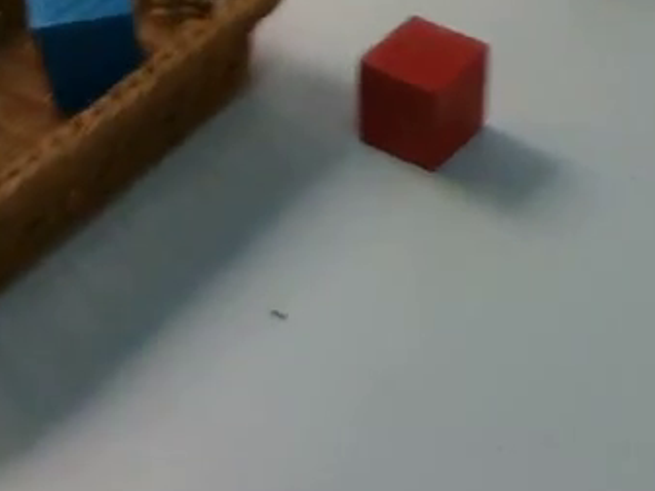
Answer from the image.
distance from the spot at pixel (540,71) to the red cube @ (425,94) is roughly 4.7 inches
Looking through the camera, the red cube @ (425,94) is about 23.4 inches away.
The blue cube @ (80,30) has a depth from the camera of 24.6 inches.
